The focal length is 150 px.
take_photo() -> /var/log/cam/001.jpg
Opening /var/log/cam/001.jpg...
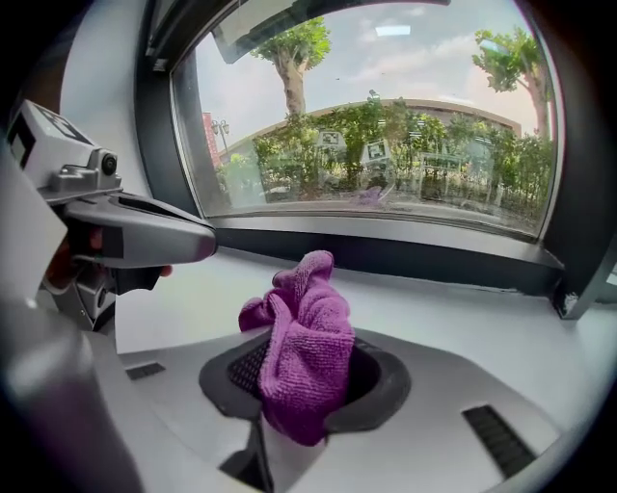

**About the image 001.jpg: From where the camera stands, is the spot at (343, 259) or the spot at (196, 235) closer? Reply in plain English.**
The nearer one is the spot at (196, 235).

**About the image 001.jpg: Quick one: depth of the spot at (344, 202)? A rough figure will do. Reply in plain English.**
I'd estimate 24 cm.

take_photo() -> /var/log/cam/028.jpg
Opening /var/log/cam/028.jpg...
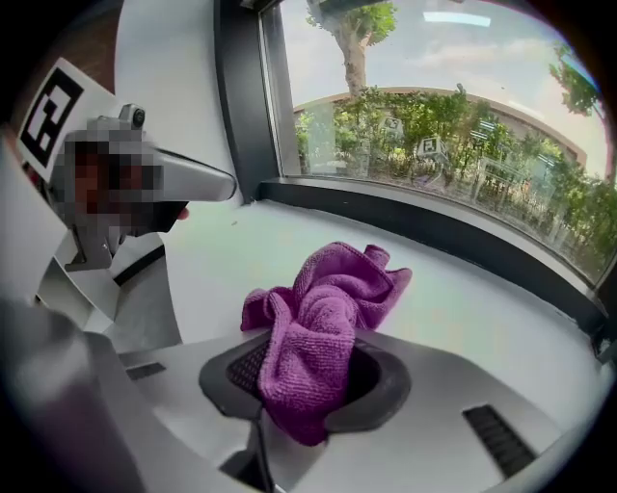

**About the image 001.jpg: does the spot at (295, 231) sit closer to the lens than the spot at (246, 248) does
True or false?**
true

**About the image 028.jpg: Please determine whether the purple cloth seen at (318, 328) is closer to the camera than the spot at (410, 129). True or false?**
true

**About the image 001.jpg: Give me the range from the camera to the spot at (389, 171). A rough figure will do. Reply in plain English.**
It's 19 cm away.

